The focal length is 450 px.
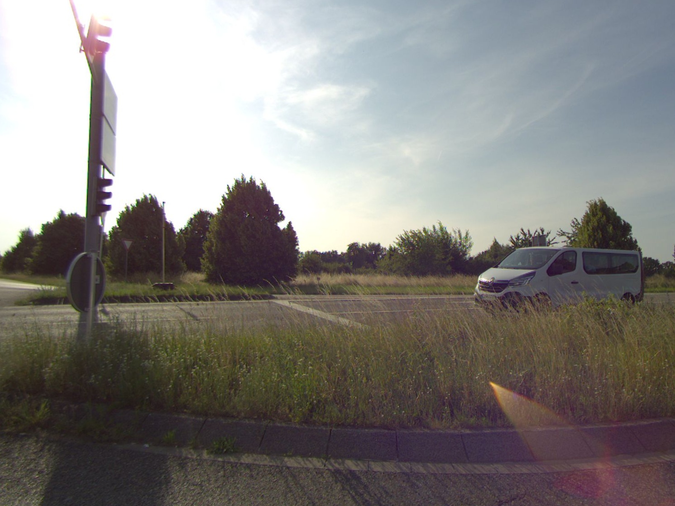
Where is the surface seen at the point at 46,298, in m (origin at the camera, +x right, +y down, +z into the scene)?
(-7.84, 1.21, 12.76)

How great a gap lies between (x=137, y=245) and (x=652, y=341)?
135 feet

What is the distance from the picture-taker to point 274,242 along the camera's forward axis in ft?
106

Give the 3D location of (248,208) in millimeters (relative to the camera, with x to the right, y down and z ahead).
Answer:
(-6121, -2974, 31580)

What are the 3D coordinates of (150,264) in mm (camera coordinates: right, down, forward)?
(-16502, 1035, 41095)

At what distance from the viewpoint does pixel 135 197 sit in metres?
42.3

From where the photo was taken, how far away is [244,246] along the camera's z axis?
99.7 ft

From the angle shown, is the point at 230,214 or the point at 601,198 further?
the point at 601,198

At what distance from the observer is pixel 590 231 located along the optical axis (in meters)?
38.0

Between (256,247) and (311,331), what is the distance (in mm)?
26058

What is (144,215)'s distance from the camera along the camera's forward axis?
41803 millimetres

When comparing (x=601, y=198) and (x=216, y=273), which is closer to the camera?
(x=216, y=273)

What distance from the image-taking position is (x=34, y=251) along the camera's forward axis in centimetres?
5279

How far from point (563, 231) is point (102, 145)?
169 feet

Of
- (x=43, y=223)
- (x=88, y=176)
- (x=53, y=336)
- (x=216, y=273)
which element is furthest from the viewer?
(x=43, y=223)

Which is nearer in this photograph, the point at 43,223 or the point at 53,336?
the point at 53,336

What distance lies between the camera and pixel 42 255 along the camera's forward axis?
50121 mm

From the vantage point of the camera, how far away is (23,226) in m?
63.2

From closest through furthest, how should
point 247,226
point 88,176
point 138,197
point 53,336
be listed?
1. point 53,336
2. point 88,176
3. point 247,226
4. point 138,197

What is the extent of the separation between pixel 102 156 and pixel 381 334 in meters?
12.6

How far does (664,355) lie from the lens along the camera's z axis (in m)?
4.98

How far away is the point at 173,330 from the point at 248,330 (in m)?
0.97

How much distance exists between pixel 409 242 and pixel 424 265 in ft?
10.9
